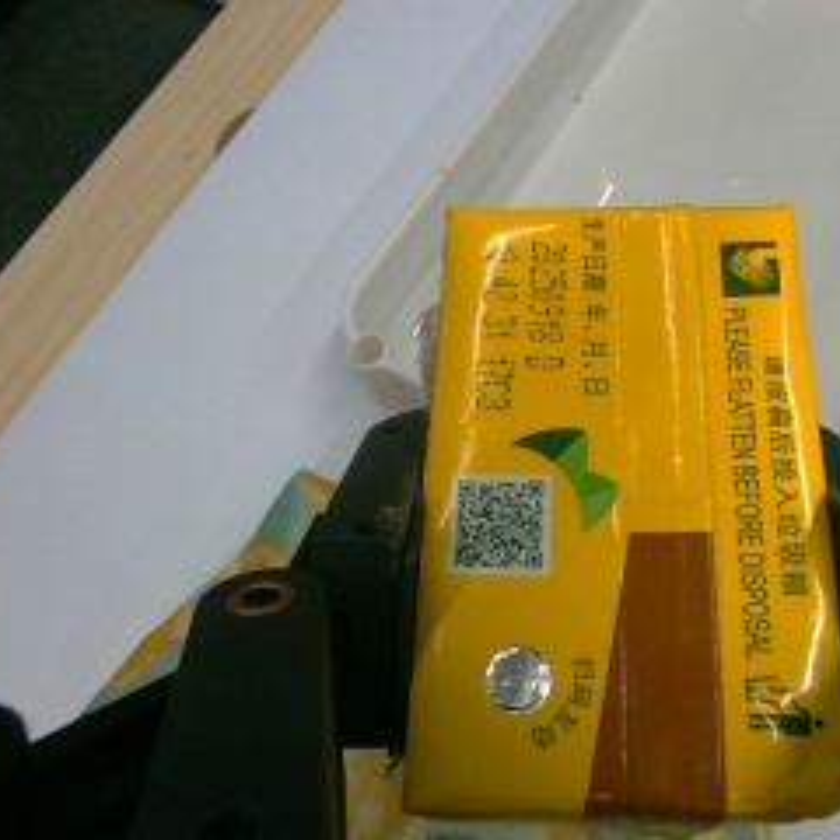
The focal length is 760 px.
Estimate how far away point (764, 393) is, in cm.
8.4
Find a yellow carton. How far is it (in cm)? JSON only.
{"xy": [628, 691], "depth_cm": 7.3}
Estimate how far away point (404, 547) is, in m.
0.075
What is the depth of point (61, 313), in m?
0.380
